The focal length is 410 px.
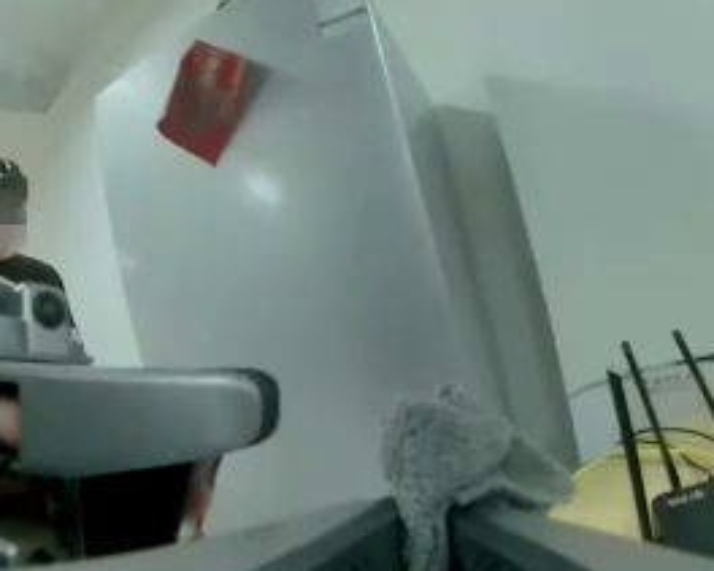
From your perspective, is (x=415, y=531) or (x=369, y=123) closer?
(x=415, y=531)

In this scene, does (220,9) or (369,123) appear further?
(220,9)

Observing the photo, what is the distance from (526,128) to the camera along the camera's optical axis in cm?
67.1

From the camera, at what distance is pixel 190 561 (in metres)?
0.07

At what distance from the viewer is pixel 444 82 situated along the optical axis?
95.3 cm

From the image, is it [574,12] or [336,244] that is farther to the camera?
[574,12]

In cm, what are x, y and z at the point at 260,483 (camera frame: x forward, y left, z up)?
(61.3, 15.9, -30.9)

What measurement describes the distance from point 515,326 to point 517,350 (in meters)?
0.06

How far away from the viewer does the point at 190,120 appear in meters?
0.55

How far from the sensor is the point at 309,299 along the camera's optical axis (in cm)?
52.9

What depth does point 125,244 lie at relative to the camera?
0.65 m

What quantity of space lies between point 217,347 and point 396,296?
0.28m

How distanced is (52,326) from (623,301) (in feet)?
2.46

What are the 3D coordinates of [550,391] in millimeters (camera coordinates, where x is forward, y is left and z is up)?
(908, -469, -262)

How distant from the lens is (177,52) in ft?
1.90

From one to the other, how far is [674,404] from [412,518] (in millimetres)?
735

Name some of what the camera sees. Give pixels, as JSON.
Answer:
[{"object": "grey cloth", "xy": [444, 453]}]

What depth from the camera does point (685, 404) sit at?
1.820ft
